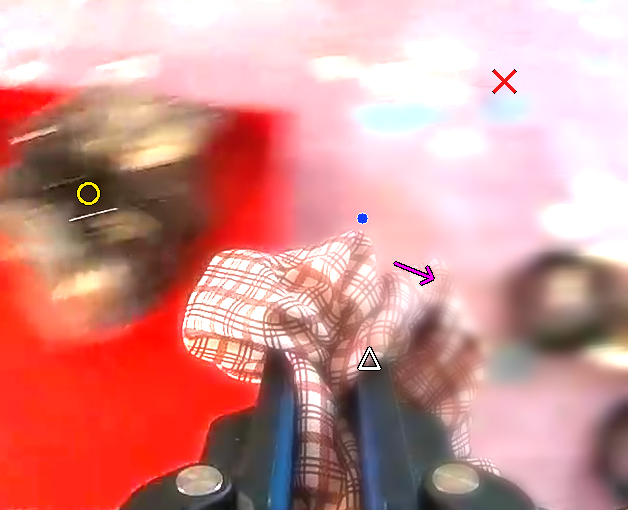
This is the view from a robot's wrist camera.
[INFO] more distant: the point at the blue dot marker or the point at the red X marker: The point at the red X marker.
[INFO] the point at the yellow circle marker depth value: 21.7 cm.
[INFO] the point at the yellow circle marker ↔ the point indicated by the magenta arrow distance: 14.5 cm.
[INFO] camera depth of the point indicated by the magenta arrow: 13.0 cm.
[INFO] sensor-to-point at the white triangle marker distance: 11.4 cm.
